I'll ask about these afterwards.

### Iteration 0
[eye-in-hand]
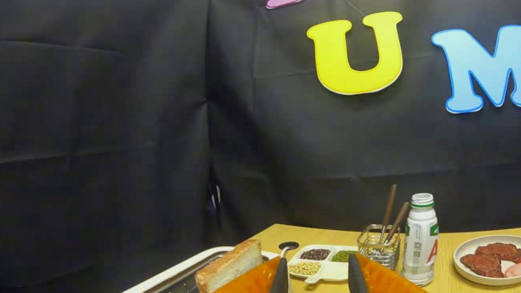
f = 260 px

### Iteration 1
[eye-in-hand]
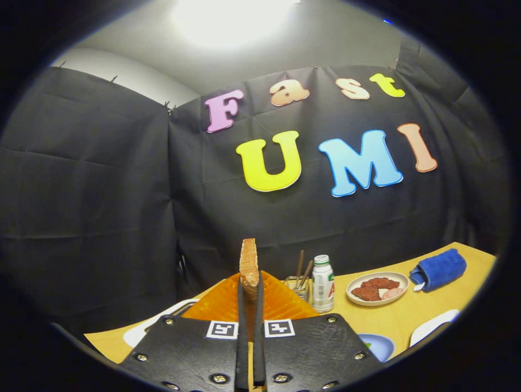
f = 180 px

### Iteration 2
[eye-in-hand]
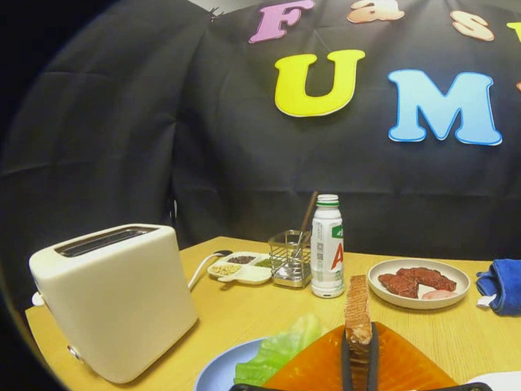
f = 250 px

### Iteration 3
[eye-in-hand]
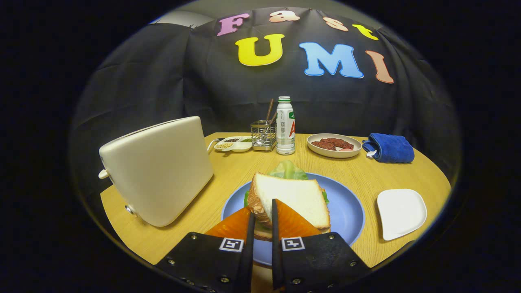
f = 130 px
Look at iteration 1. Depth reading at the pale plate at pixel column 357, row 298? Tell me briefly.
The depth is 37.7 cm.

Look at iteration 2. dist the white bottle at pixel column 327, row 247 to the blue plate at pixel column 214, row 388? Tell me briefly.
About 31.6 cm apart.

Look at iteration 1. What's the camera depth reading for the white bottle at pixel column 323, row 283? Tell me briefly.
That's 37.6 cm.

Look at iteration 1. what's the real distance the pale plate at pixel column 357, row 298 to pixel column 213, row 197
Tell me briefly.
Estimated: 83.9 cm.

